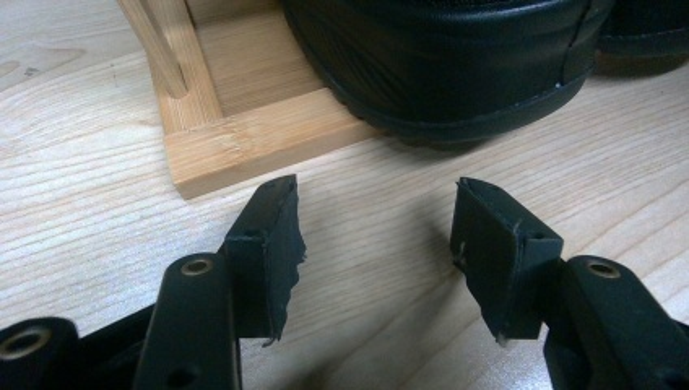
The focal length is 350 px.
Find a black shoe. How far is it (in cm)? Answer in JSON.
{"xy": [454, 65], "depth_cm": 8.7}
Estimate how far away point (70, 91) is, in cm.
13.7
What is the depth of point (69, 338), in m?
0.053
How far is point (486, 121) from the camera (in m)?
0.097
